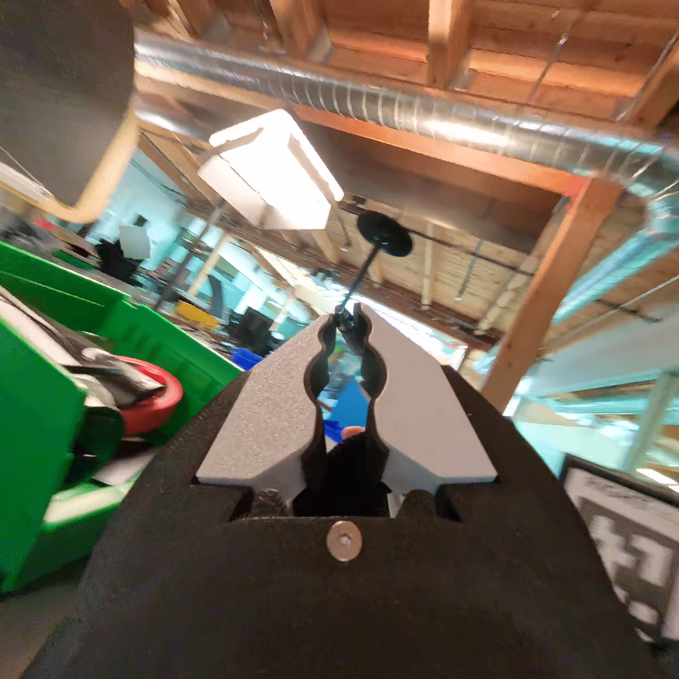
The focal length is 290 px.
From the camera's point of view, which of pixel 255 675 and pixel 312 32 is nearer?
pixel 255 675

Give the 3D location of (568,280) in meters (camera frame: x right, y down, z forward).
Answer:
(1.353, -0.339, 1.707)

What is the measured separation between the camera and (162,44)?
2.648m

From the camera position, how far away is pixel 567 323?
4.181 metres

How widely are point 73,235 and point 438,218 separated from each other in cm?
265.5

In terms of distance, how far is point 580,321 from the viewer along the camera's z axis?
4.007m

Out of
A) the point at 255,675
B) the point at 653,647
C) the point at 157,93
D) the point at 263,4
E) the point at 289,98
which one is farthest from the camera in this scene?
the point at 157,93

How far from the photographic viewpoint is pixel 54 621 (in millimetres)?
130

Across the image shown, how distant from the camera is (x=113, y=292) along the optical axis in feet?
1.235

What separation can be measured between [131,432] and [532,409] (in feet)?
18.442

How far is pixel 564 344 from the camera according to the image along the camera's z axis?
4489mm

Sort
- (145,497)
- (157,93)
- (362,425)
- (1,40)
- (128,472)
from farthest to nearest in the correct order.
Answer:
(157,93) > (362,425) > (1,40) > (128,472) > (145,497)

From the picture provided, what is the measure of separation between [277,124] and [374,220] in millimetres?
1240

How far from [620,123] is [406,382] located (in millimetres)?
2205

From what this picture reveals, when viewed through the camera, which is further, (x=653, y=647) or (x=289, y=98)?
(x=289, y=98)

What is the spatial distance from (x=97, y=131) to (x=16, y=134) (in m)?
0.106

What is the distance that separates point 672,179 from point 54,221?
4.589 m

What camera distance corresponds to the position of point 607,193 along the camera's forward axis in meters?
1.760

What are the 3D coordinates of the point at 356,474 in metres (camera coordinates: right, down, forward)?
(0.007, 0.053, 0.114)

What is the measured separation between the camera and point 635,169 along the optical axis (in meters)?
1.450

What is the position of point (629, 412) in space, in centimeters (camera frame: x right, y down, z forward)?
(315.0, 80.0, 311.8)

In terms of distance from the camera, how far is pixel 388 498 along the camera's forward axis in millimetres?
104

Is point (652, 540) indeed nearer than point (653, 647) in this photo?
No
